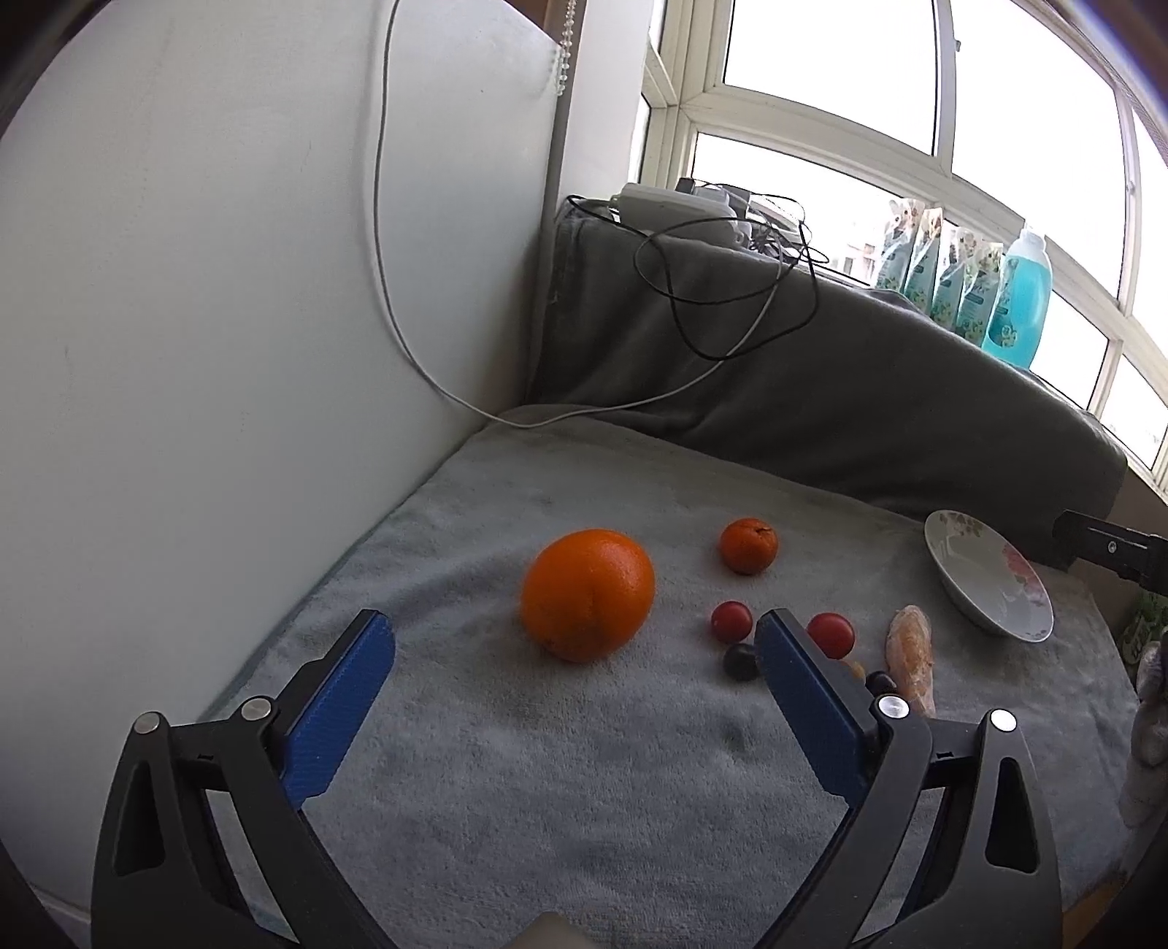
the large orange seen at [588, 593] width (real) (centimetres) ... 6.2
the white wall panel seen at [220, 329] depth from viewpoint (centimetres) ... 13.4
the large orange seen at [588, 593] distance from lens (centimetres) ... 20.2
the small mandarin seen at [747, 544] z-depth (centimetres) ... 28.5
